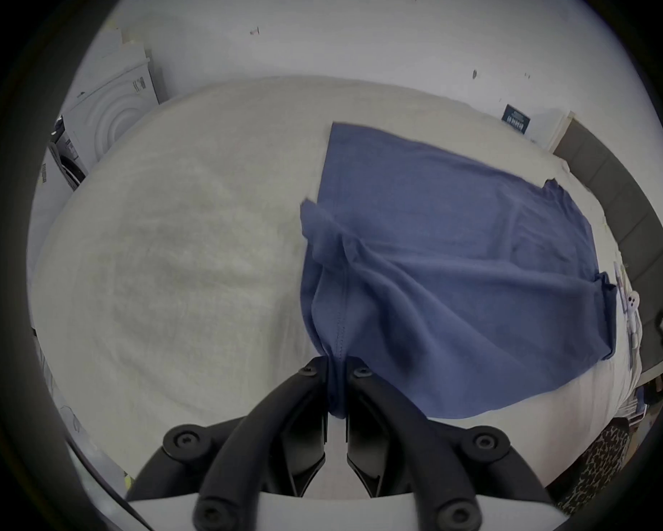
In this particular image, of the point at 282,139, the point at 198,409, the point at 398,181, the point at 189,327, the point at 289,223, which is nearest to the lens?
the point at 198,409

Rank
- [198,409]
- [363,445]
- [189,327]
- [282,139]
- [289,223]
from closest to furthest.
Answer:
[363,445] < [198,409] < [189,327] < [289,223] < [282,139]

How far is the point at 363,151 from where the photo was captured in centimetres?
23.6

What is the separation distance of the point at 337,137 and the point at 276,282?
0.733 ft

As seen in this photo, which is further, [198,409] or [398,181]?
[398,181]

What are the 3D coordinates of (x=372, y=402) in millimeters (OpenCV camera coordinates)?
(15, 52, 65)

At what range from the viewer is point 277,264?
0.157m

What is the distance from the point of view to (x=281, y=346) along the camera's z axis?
0.420ft

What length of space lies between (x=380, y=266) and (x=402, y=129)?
284 millimetres

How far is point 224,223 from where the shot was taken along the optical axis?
6.92 inches

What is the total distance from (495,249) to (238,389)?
0.857 feet

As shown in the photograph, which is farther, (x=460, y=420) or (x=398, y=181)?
(x=398, y=181)

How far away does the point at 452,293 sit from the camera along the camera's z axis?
14.8 cm

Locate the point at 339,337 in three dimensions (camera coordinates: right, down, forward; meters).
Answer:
(0.005, 0.044, 0.120)

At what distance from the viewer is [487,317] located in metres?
0.139

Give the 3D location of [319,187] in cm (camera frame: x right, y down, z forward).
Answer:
(-1.2, -7.9, 19.9)

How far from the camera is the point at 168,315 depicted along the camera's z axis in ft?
0.430

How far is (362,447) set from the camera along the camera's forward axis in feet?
0.215

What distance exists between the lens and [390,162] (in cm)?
22.7

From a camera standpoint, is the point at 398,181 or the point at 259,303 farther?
the point at 398,181

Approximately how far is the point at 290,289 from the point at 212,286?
2.57 inches

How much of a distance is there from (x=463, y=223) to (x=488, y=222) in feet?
0.144
